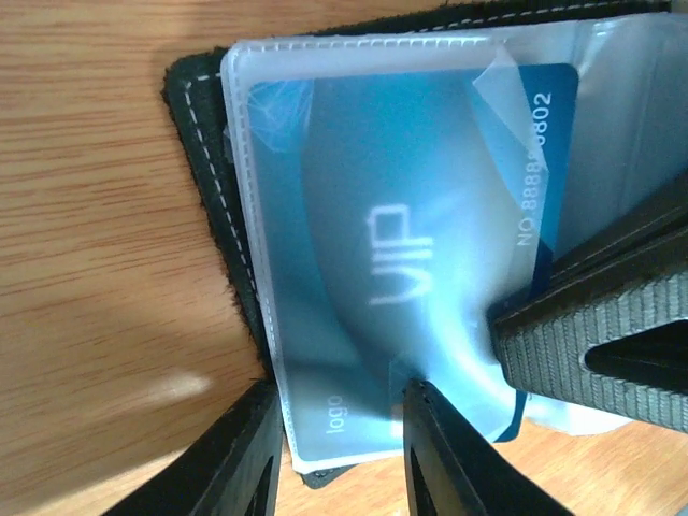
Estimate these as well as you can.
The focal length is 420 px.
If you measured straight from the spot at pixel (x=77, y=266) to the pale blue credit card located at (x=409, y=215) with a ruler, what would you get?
approx. 0.058 m
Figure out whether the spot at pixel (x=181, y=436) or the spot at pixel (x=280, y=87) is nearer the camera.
the spot at pixel (x=280, y=87)
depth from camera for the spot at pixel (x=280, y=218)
approx. 0.074 m
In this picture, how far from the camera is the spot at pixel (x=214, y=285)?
approx. 0.081 m
